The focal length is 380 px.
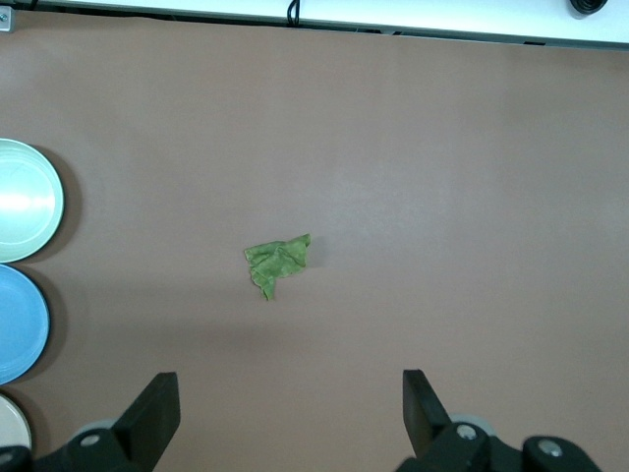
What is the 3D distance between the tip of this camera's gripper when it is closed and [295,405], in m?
0.517

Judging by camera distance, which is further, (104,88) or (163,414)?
(104,88)

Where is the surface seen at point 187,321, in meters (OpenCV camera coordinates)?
(-0.215, 0.138, 0.628)

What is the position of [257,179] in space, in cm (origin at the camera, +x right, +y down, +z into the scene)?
(-10.0, -9.7, 63.4)

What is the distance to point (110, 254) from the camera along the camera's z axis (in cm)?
62.7

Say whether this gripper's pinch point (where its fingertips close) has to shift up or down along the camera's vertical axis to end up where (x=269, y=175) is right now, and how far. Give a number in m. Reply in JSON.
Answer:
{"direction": "up", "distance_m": 0.163}

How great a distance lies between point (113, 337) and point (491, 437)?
657 mm

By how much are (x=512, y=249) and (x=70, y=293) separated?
29.31 inches

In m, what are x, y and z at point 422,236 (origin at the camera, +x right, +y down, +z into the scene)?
(0.177, -0.002, 0.640)

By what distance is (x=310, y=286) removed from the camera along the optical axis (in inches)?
24.96

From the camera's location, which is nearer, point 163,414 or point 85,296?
point 163,414

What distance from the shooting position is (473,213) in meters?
0.642

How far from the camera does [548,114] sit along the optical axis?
0.647 m

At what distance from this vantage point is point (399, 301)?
2.091 ft

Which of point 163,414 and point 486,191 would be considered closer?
point 163,414

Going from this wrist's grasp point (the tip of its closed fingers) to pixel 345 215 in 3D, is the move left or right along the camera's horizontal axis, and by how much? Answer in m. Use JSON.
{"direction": "right", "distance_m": 0.059}

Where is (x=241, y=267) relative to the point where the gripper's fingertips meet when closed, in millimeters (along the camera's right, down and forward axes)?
(-114, -9, 468)

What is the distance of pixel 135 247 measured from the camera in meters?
0.628

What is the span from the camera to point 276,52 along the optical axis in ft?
2.090

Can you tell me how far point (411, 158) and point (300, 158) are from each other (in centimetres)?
18.7

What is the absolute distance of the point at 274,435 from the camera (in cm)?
63.0

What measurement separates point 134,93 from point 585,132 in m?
0.769

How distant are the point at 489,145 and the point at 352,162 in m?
0.237

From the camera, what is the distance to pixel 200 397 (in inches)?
24.70

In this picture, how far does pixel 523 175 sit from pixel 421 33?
0.996 ft
